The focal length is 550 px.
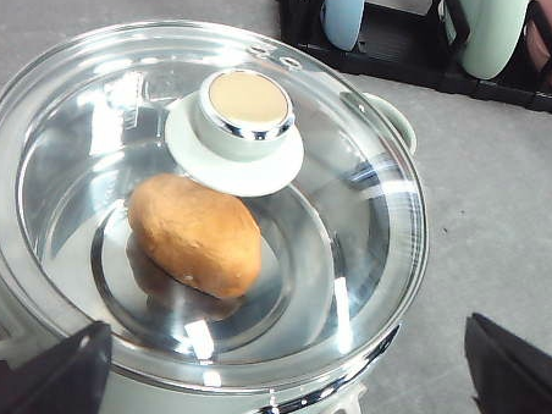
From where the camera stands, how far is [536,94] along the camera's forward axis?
2.141 feet

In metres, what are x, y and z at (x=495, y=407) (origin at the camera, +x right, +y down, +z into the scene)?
(0.044, 0.040, 0.110)

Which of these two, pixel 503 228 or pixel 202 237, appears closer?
pixel 202 237

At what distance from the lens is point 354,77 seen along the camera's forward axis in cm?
61.9

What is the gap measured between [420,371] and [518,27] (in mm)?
357

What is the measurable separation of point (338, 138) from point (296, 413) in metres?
0.189

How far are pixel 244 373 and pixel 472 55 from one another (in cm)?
48.1

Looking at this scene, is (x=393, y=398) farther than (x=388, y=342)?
Yes

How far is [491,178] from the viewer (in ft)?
1.898

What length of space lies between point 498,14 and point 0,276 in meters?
0.499

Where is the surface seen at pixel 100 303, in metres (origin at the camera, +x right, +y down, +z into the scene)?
(-0.109, 0.060, 0.351)

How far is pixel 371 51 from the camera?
629 mm

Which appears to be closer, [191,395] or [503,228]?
[191,395]

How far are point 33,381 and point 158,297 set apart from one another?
274 mm

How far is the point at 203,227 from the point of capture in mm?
327

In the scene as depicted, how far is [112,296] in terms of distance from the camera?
358 millimetres

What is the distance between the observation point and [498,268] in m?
0.508

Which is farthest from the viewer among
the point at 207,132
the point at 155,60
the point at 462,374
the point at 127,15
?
the point at 127,15

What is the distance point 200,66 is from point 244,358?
0.646 ft

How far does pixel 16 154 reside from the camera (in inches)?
11.54

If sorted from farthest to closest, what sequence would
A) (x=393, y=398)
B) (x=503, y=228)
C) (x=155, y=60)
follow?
(x=503, y=228)
(x=393, y=398)
(x=155, y=60)

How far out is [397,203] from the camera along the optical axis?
34.4 centimetres

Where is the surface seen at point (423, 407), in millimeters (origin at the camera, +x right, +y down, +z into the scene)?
(109, 148, 410)
